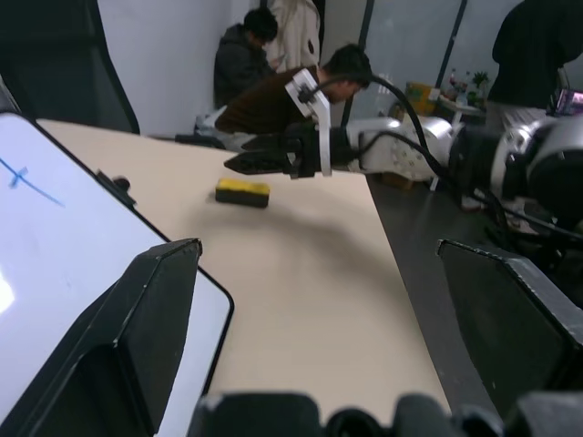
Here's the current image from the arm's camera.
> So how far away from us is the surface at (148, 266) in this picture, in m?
The depth is 0.074 metres.
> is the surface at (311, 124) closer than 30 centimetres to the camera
no
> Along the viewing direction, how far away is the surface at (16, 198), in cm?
I'd estimate 19.3 centimetres.
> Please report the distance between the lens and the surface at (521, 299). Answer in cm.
It's about 6.9 centimetres away.
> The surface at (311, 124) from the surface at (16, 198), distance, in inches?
I get 11.6 inches.
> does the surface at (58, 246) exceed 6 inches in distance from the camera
yes
